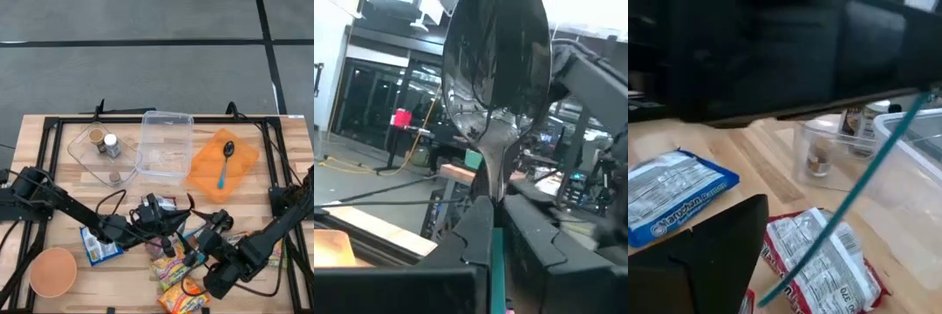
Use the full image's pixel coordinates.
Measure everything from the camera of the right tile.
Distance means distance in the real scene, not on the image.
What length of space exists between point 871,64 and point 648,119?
547mm

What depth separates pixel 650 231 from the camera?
0.330 meters

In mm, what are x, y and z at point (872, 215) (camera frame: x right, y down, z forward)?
(131, 88, 407)

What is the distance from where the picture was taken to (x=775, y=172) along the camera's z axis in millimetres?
470

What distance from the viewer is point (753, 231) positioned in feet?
0.311

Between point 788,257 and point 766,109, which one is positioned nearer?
point 766,109

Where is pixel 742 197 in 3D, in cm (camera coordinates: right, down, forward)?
(-5.7, 5.7, 41.4)

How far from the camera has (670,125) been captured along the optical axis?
54.9cm

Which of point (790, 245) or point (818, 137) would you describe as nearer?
point (790, 245)

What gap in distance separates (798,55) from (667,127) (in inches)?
20.03

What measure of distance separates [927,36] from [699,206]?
13.69 inches

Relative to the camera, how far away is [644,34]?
8.7 centimetres

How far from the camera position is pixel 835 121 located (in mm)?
629

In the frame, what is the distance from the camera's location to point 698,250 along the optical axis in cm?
6.7

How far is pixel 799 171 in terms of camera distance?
1.508 ft

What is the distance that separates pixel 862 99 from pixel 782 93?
0.076 feet

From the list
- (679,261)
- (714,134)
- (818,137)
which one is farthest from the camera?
(714,134)
